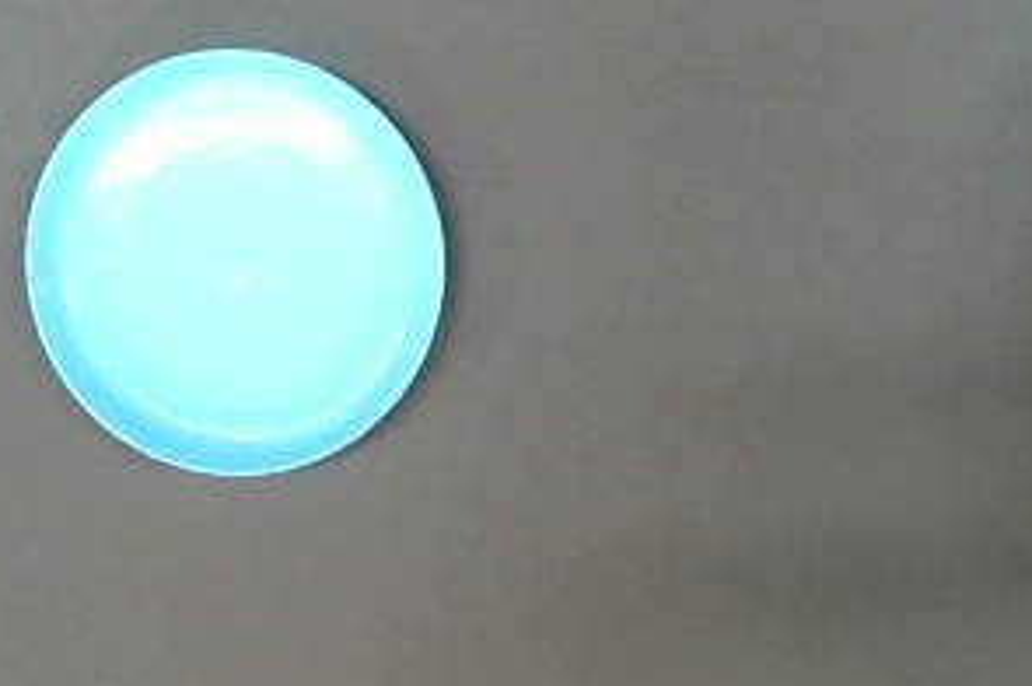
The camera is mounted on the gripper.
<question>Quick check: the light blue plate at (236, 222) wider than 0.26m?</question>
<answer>No</answer>
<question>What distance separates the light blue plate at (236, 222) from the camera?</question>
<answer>About 0.600m.</answer>
